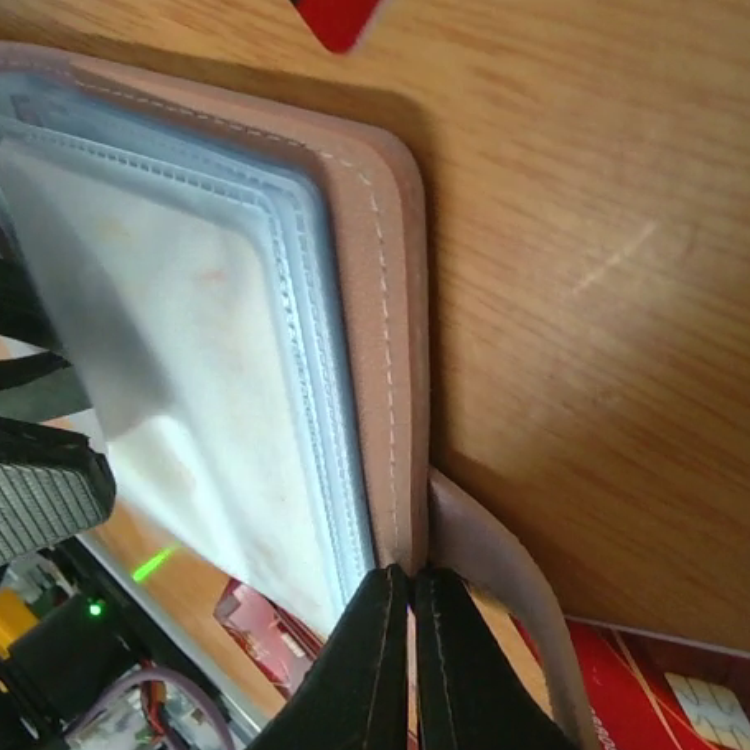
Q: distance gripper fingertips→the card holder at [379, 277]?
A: Roughly 53 mm.
